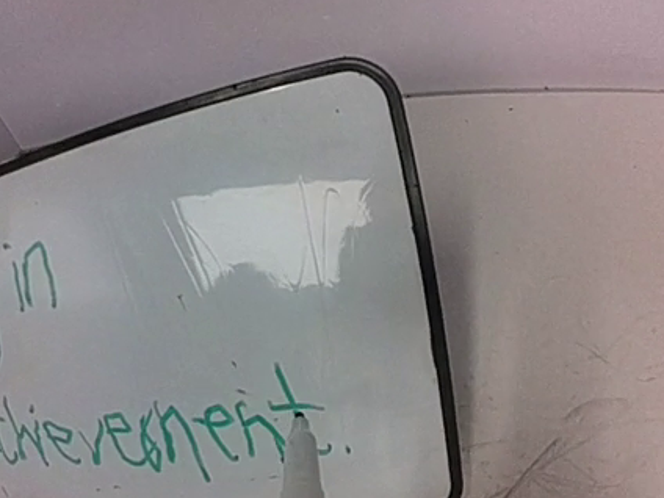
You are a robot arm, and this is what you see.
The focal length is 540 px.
Compute the depth of pixel column 218, row 184 in camera coordinates. No need to be exact. Say it as you would aloud.
=> Twenty-two centimetres.
How far is pixel column 296, row 315 located from pixel column 442, row 423? No need to be exact. Say it as you would aloud.
=> Eight centimetres.
Not the pixel distance, the real one: how far is pixel column 218, row 184 from pixel column 448, row 198? No need to be exact. Say it as you would aloud.
=> Twenty-five centimetres.
Depth to pixel column 516, row 77, please. No need to be exact. Say it as you would aloud.
=> Fifty-five centimetres.
